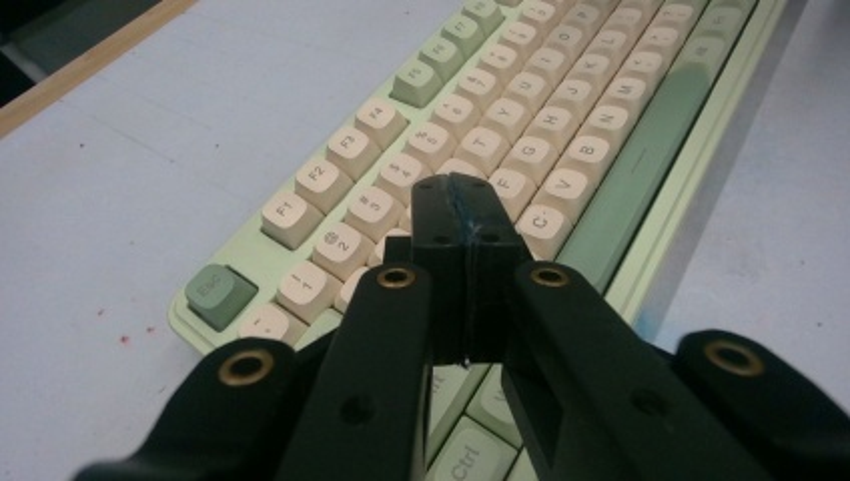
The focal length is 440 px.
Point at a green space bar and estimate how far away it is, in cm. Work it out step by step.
Position in the image: (610, 223)
Endpoints: (618, 159), (659, 183)
Size in the image = √((659 - 618)² + (183 - 159)²) = 48 px
True size ≈ 1.7 cm
Distance = focal length × true size / size in the image = 440 × 1.7 / 48 = 15.6 cm
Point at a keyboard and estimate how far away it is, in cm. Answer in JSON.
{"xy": [564, 99], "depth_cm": 17.9}
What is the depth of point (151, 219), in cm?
23.1
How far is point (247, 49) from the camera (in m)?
0.312
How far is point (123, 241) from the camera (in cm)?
22.5
